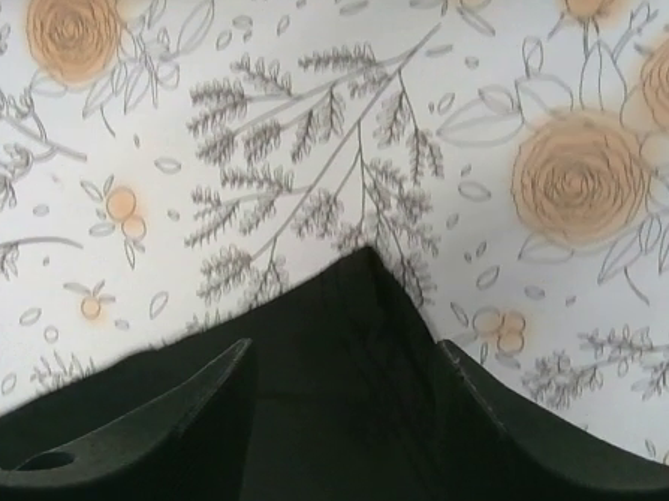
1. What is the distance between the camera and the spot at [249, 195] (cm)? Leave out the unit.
20
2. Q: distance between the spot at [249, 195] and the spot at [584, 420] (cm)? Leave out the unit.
13
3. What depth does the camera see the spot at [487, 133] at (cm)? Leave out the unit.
18
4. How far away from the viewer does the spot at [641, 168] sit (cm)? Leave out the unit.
17
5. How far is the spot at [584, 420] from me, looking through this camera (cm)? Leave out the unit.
18
